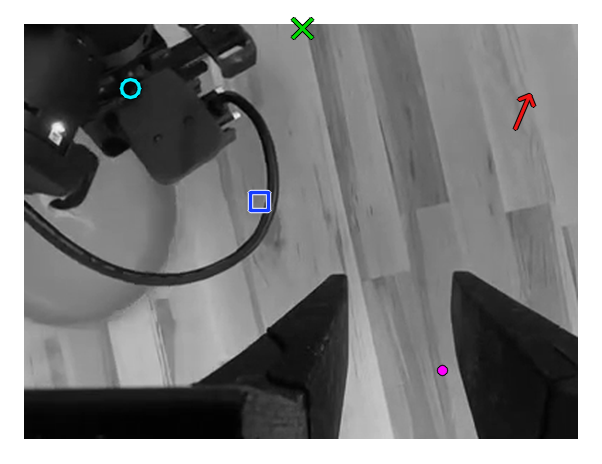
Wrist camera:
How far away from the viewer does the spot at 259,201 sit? about 40.2 centimeters
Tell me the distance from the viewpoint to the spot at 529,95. about 36.7 centimeters
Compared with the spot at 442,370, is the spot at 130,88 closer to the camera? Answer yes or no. yes
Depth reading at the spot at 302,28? about 39.4 centimeters
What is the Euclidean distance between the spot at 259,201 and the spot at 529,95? about 24.8 centimeters
